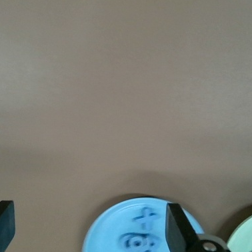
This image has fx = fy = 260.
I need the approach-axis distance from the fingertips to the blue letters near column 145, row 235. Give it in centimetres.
To be level with the blue letters near column 145, row 235, the gripper must still advance 24.2 centimetres.
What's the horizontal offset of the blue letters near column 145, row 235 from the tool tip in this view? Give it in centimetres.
The TCP must translate sideways to align with the blue letters near column 145, row 235, by 7.3 centimetres right.
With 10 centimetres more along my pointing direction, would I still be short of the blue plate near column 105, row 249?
Yes
